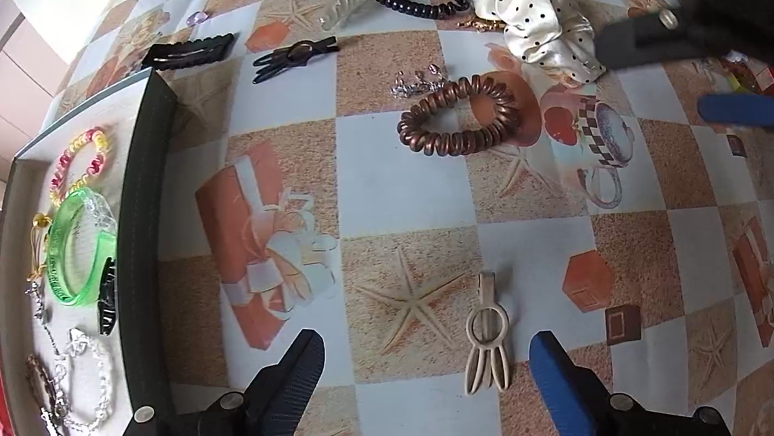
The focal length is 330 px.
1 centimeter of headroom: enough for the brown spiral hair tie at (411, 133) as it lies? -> no
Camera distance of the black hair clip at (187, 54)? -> 16.2 centimeters
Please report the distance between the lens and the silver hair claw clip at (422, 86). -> 16.7 centimeters
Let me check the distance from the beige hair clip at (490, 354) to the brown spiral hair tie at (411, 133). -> 10.7 centimeters
